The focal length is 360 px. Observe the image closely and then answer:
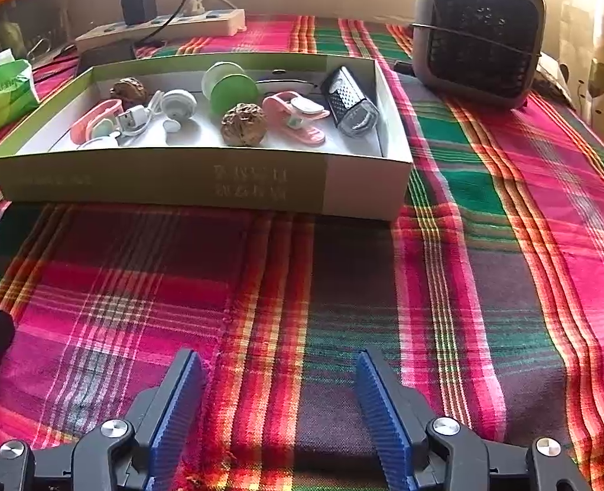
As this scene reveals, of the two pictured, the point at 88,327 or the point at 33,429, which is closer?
the point at 33,429

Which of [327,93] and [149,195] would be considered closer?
[149,195]

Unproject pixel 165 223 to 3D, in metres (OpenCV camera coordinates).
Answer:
(-0.067, -0.012, 0.171)

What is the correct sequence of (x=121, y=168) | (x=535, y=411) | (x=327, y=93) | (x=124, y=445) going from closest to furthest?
(x=124, y=445) < (x=535, y=411) < (x=121, y=168) < (x=327, y=93)

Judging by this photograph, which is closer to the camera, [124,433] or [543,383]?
[124,433]

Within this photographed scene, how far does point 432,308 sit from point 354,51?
0.343 meters

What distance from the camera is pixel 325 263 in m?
0.158

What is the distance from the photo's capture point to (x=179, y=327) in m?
0.133

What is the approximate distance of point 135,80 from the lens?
9.56 inches

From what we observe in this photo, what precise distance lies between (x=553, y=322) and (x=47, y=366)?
8.82 inches

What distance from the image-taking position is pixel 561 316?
0.142m

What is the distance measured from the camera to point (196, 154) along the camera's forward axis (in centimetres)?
15.3

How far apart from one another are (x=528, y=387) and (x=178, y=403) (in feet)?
0.417

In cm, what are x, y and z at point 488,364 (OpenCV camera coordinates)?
(7.5, 4.6, 12.5)

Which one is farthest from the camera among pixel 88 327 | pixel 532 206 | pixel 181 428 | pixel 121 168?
pixel 532 206

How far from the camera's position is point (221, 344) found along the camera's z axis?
12.8 cm

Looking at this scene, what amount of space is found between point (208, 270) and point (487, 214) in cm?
15.2

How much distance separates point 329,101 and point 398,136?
82 mm

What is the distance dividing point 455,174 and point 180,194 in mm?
160

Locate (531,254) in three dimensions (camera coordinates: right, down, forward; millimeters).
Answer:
(123, 3, 167)

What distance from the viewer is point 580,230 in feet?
0.606

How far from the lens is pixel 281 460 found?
0.101 m

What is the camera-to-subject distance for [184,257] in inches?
6.18
